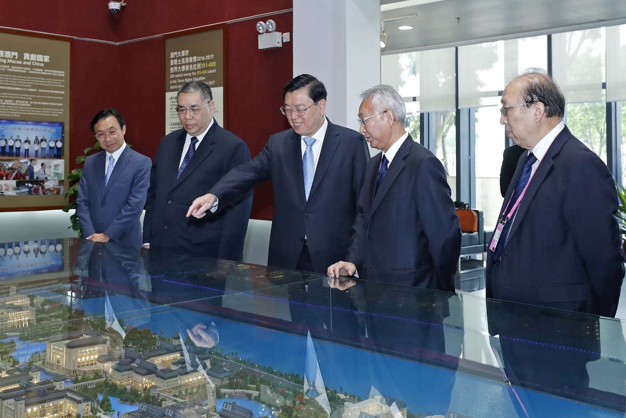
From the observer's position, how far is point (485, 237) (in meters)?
9.15

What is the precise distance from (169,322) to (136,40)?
4.92 m

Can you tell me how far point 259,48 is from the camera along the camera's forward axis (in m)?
4.76

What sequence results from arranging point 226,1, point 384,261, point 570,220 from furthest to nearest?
point 226,1 > point 384,261 > point 570,220

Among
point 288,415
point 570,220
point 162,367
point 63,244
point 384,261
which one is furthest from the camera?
point 63,244

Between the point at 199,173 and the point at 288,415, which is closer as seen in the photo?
the point at 288,415

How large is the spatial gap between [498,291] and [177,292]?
3.51 feet

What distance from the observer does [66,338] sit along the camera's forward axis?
136 cm

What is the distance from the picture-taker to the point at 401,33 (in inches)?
315

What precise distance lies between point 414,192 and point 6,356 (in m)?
1.58

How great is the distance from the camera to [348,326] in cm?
145

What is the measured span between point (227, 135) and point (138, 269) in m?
1.43

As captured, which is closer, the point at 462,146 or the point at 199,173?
the point at 199,173

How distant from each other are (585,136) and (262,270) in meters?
9.93

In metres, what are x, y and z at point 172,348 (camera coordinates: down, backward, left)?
(0.30, -1.31, 0.31)

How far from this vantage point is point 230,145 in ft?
11.2

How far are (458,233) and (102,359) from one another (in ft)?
5.09

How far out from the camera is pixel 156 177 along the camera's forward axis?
351 centimetres

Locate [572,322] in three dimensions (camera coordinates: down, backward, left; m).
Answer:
(0.26, -1.39, -0.60)

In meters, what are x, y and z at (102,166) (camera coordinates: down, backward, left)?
(-0.26, -3.73, 1.30)

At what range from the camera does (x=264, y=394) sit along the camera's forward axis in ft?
3.55

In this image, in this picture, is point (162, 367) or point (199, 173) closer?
point (162, 367)

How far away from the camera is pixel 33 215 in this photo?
5582mm
